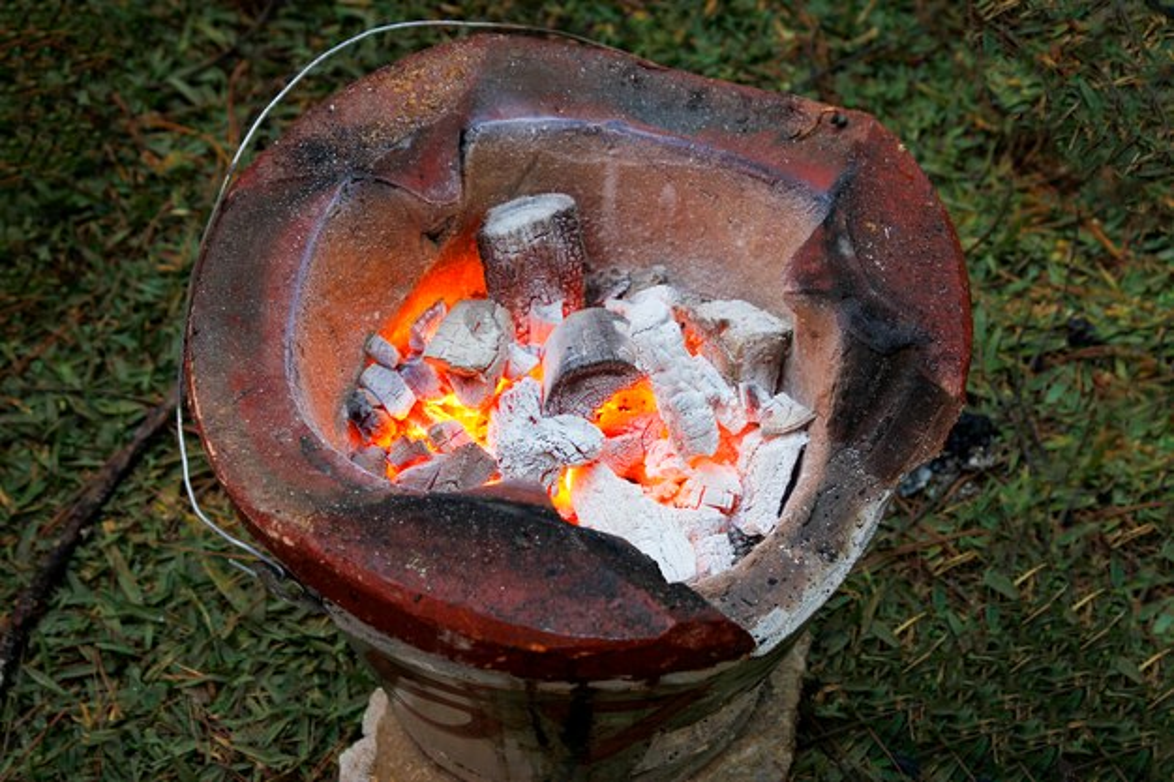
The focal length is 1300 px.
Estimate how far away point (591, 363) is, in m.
2.219
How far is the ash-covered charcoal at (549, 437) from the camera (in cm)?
213.7
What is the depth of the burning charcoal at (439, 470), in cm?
203.7
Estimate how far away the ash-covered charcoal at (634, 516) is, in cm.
211.3
